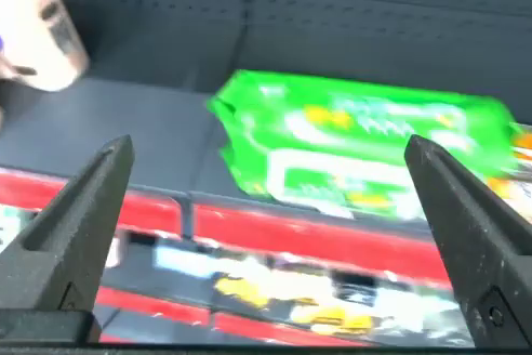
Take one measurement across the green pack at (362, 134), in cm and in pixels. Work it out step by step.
True size ≈ 11.2 cm
Endpoints: (354, 211), (369, 82)
Size in the image = sqrt((369 - 354)^2 + (211 - 82)^2) = 130 px
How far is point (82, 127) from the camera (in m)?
0.393
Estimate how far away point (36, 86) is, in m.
0.420
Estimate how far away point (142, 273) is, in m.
0.733
